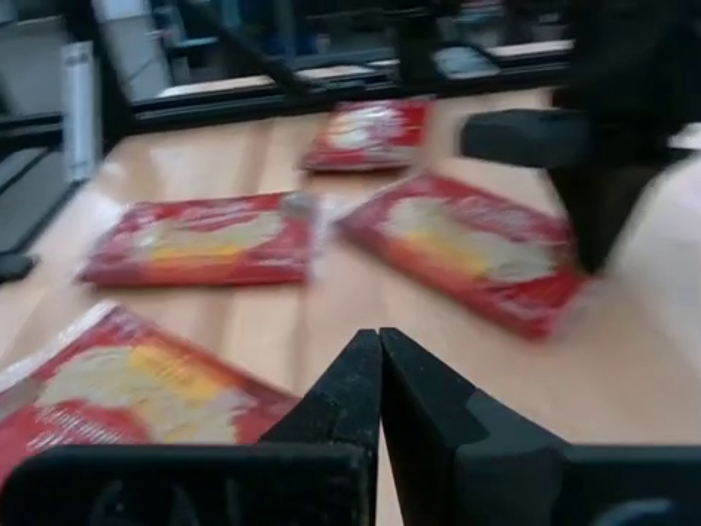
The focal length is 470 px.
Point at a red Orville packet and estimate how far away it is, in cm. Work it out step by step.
Pixel: (478, 246)
Edges: (373, 197), (579, 295)
Size in pixels = sqrt((579 - 373)^2 + (295 - 197)^2) = 228 px
True size: about 15.8 cm
Distance = focal length * true size / size in pixels = 470 * 15.8 / 228 = 32.6 cm
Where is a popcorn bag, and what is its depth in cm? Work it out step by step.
Pixel: (371, 136)
Edges: (314, 139), (423, 132)
Size in pixels = sqrt((423 - 314)^2 + (139 - 132)^2) = 109 px
True size: about 10.2 cm
Distance = focal length * true size / size in pixels = 470 * 10.2 / 109 = 44.0 cm
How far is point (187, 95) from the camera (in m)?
0.598
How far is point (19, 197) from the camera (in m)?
0.449
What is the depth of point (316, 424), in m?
0.062
